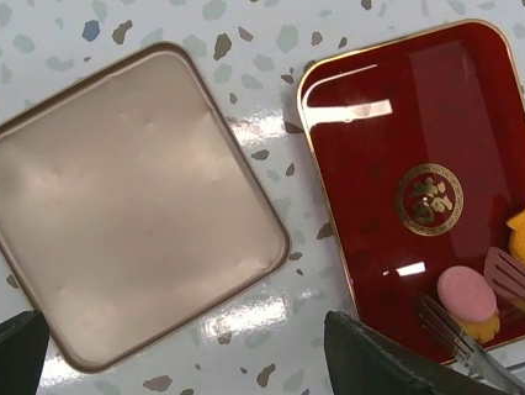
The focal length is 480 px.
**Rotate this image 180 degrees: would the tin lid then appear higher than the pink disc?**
no

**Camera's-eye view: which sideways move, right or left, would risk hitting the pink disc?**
right

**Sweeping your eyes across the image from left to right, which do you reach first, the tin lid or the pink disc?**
the tin lid

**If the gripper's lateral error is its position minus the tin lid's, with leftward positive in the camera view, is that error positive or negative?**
negative

